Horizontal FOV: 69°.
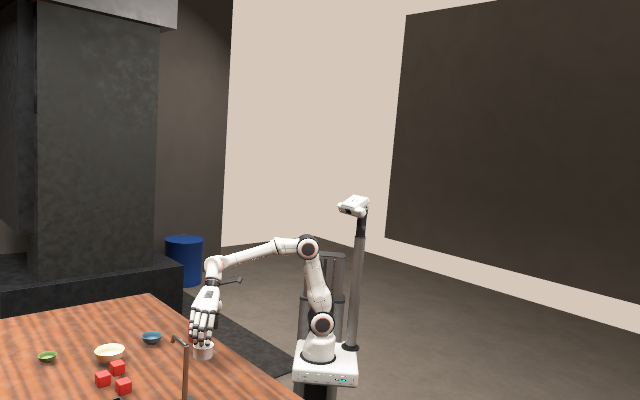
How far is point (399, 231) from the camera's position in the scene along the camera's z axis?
28.363 feet

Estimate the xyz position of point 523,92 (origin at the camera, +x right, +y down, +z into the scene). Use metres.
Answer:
(3.026, -1.598, 6.909)

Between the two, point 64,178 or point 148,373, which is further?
point 64,178

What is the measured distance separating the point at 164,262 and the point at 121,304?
74.04 inches

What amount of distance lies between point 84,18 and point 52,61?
409 millimetres

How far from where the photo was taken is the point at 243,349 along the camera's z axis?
151.49 inches

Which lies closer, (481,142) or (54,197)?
(54,197)

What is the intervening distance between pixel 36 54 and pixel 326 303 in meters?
2.82

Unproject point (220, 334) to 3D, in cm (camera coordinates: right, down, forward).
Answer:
(-87.7, 118.6, 409.6)

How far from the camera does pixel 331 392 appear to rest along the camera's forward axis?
93.76 inches

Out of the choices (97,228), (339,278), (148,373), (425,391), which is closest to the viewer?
(148,373)

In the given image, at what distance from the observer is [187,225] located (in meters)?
5.66

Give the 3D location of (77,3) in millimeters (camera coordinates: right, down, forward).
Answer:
(-1744, -1414, 3343)

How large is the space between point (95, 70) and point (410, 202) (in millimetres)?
6009

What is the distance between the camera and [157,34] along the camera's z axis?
12.691ft

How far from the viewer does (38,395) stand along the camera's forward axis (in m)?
1.60

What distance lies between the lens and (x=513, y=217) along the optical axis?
7085 mm

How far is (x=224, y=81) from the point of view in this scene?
5.71m

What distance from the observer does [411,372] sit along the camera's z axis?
371.8cm

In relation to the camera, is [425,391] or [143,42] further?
[143,42]

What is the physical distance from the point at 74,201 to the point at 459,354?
3.46 metres

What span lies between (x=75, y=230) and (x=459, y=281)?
477.6 cm

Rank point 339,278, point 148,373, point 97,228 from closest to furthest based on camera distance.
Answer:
point 148,373
point 339,278
point 97,228
